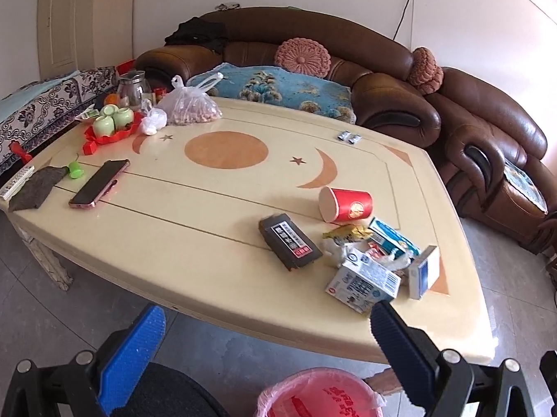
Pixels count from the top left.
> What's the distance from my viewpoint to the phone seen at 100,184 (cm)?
Roughly 43.4 cm from the viewpoint.
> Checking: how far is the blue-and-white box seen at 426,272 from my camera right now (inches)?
Roughly 13.5 in from the viewpoint.
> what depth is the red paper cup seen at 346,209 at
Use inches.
That's 16.3 in.
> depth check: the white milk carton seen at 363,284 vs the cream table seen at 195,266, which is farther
The cream table sits farther back.
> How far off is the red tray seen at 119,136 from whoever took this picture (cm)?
The red tray seen at 119,136 sits about 57.5 cm away.
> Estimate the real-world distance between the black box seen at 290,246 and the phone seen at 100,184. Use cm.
My estimate is 40.3 cm.
